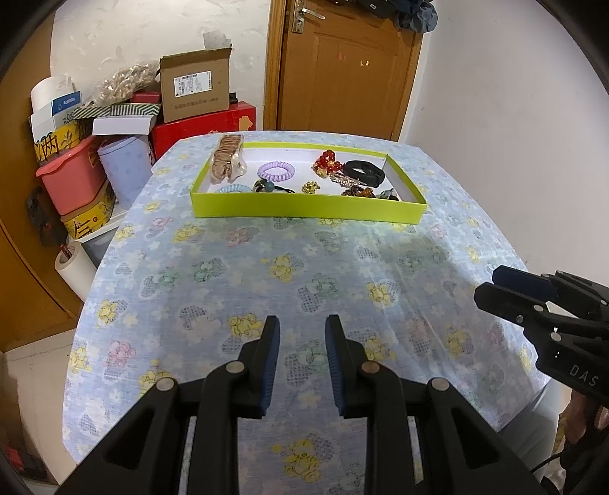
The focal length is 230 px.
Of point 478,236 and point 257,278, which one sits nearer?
point 257,278

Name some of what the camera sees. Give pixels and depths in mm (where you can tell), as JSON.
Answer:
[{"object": "green tray", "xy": [308, 208], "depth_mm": 251}, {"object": "purple hair tie", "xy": [275, 170]}]

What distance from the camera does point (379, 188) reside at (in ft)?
1.071

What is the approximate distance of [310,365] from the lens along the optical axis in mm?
155

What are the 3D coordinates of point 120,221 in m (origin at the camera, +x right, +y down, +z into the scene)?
(-0.626, -0.141, 0.625)

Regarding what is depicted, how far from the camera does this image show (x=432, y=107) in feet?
3.436

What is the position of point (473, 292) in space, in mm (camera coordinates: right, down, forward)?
(195, 35, 211)

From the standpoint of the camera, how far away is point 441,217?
0.984ft

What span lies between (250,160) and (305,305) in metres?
0.266

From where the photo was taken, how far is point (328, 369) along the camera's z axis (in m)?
0.154

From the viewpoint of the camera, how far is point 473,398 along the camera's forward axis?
0.132 m

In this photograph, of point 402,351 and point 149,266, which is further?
point 149,266

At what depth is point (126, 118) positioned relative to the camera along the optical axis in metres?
0.459

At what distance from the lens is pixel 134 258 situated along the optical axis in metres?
0.201

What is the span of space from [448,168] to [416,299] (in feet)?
4.440

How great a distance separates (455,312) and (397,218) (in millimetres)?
133

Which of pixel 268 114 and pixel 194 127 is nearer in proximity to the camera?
pixel 194 127

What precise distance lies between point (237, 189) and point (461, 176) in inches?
52.62
